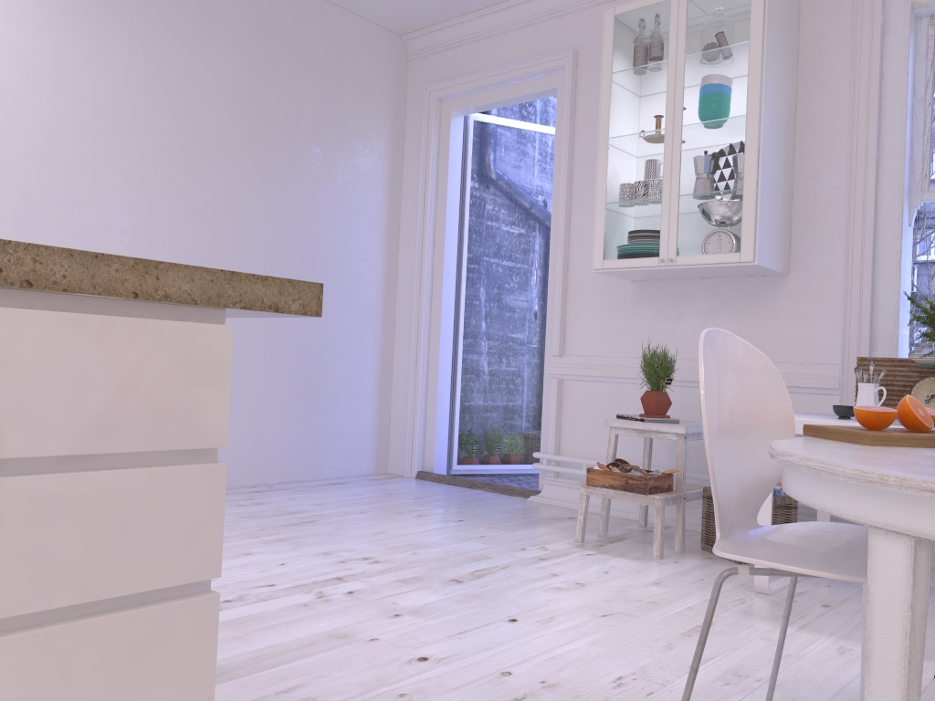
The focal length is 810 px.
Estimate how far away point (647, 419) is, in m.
3.68
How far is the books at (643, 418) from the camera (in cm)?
368.7
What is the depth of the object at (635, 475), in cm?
345.5
